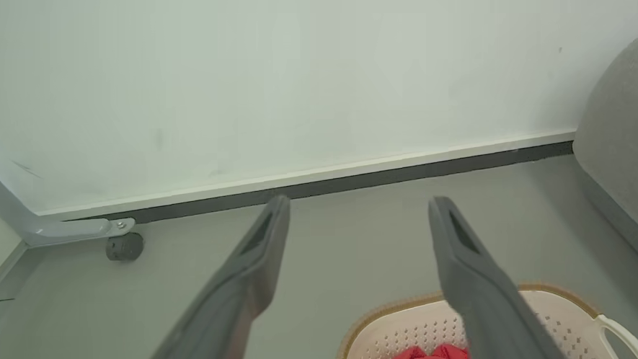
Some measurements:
[request] what is the distance from camera to the spot at (379, 109) minus the distance to the spot at (430, 3)
[reply] The spot at (379, 109) sits 109 millimetres further back.
[request] Along the viewing direction, how far away is the spot at (140, 73)?
[reply] 609 millimetres or so.
[request] What's the distance between the spot at (579, 140) and the spot at (140, 73)?
[reply] Somewhere around 769 millimetres.
[request] Tell me how far into the scene the spot at (38, 49) sits, measured from the camera.
[reply] 579 millimetres, roughly.
[request] Judge whether the spot at (67, 309) lies more than 400 millimetres away from the camera. (Y/N)
[reply] Y.
